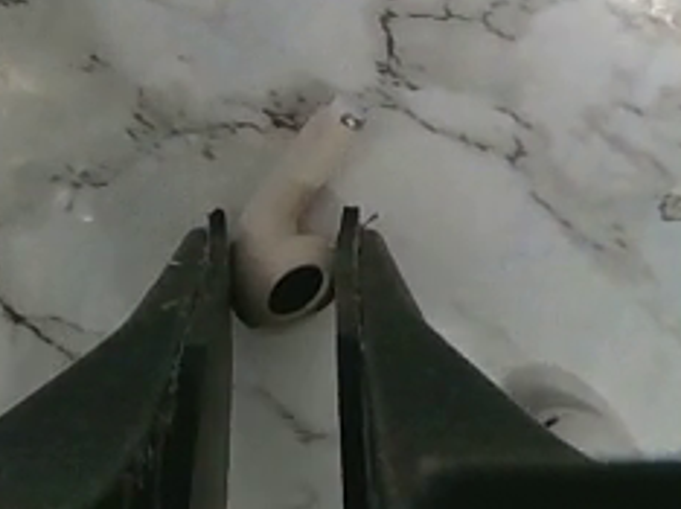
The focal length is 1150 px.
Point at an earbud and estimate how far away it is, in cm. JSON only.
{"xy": [280, 263], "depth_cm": 14.7}
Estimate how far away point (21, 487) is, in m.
0.071
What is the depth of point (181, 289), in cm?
12.1
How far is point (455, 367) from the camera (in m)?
0.098
